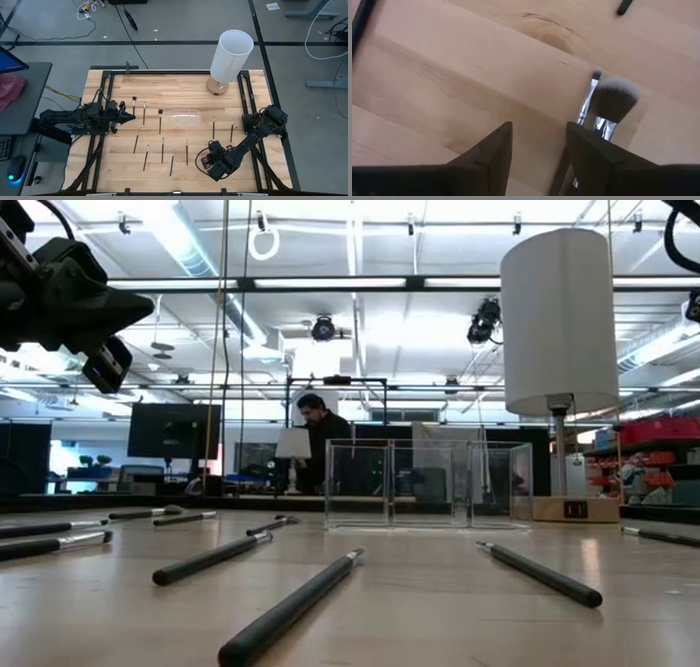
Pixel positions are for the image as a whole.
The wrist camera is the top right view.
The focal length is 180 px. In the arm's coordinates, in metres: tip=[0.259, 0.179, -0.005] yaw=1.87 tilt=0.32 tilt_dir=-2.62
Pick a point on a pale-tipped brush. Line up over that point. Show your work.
Pale-tipped brush: at (612, 103)
Where the gripper would land: (540, 125)
Gap right in the image ~ 0.045 m
Gap up in the image ~ 0.017 m
Image right, in the arm's axes = (cos(yaw), sin(yaw)) = (cos(1.87), sin(1.87)) = (-0.295, 0.956)
Image up, in the arm's axes = (-sin(yaw), cos(yaw)) = (-0.956, -0.295)
Move = gap right * image right + gap up * image up = 0.045 * (-0.295, 0.956) + 0.017 * (-0.956, -0.295) = (-0.030, 0.038) m
New position = tip + move = (0.259, 0.179) + (-0.030, 0.038) = (0.229, 0.217) m
Distance to move = sqrt((-0.030)**2 + 0.038**2) = 0.048 m
Lined up to begin with (within 0.02 m)? 0.048 >= 0.02, so no
